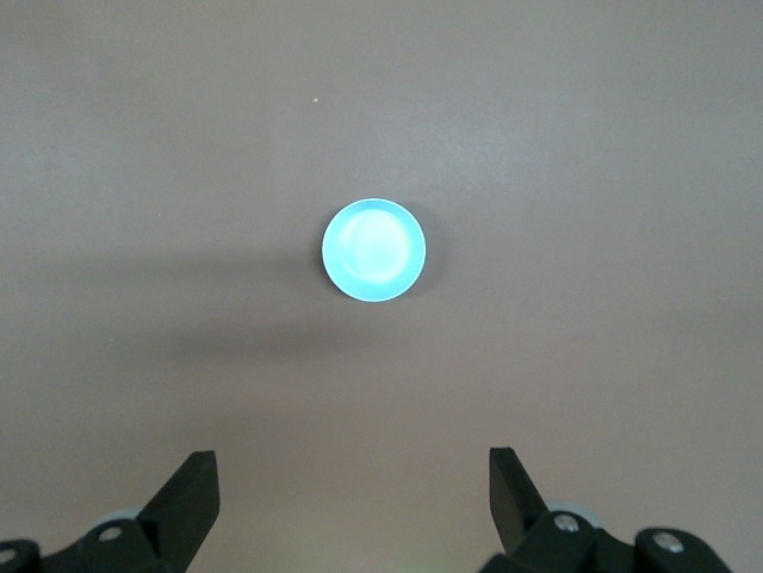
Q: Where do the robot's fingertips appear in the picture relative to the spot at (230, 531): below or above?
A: above
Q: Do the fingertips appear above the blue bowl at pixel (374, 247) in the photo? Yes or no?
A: no
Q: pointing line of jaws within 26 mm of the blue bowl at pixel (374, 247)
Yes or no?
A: no
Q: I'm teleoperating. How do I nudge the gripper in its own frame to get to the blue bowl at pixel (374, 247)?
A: right by 3 mm; up by 62 mm; forward by 418 mm
